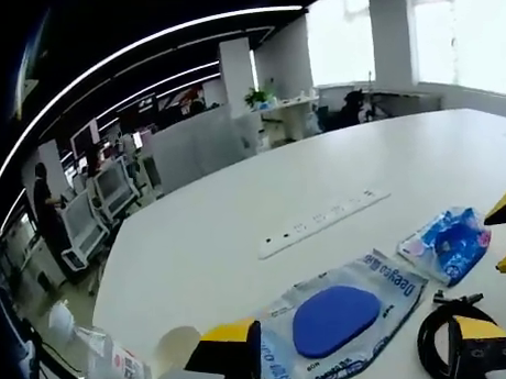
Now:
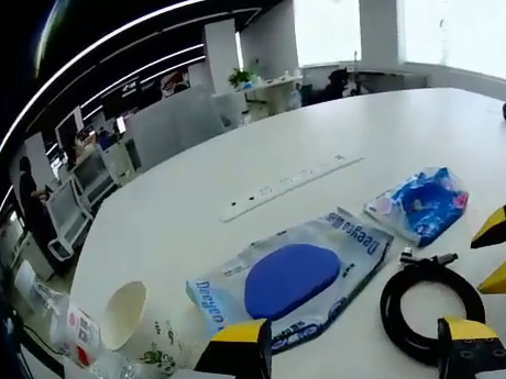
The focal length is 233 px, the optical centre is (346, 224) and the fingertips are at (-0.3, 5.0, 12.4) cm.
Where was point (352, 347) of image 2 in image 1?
out of view
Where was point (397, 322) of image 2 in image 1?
[431, 355]
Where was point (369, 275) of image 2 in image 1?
[407, 315]
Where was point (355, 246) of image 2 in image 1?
[393, 288]
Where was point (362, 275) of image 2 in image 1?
[401, 315]
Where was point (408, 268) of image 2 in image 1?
[441, 308]
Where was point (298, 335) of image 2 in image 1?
[346, 371]
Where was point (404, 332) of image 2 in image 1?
[438, 364]
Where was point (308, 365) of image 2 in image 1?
out of view
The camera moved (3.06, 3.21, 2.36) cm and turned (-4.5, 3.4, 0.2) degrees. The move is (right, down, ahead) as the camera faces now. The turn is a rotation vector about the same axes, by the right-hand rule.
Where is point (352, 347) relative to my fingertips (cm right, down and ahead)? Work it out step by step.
Match in image 1: out of view, so can't triangulate
Depth ≈ 18.3 cm
Right of the camera ≈ 0.5 cm
Down from the camera ≈ 10.7 cm
From the fingertips = (right, down, depth) - fingertips = (0.5, 10.7, 18.3) - (-0.3, 5.0, 12.4) = (0.8, 5.7, 5.9) cm
Between the fingers? no
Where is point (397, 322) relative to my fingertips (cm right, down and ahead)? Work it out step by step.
Match in image 1: (431, 355)
Lens distortion: too large to triangulate
Depth ≈ 18.6 cm
Right of the camera ≈ 4.4 cm
Down from the camera ≈ 8.4 cm
From the fingertips = (right, down, depth) - fingertips = (4.4, 8.4, 18.6) - (-0.3, 5.0, 12.4) = (4.7, 3.4, 6.2) cm
Between the fingers? no
